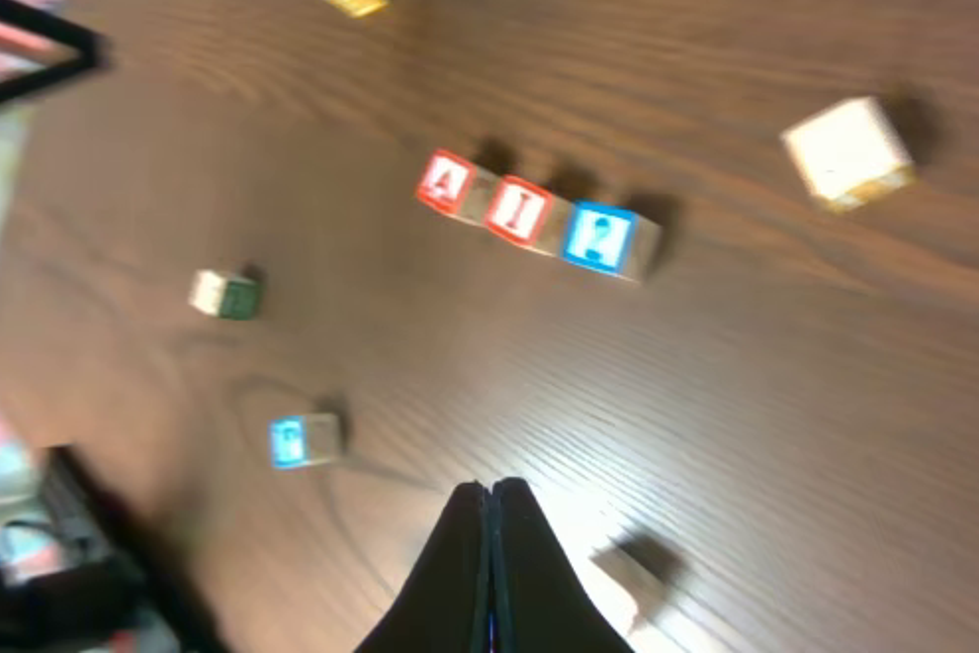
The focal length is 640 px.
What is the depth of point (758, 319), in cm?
28.0
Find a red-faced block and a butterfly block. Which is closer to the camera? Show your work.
Red-faced block: pixel (459, 186), depth: about 34.7 cm
Butterfly block: pixel (614, 236), depth: about 29.0 cm
Comparison: 29.0 < 34.7
Closer: butterfly block
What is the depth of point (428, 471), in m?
0.38
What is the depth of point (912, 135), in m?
0.25
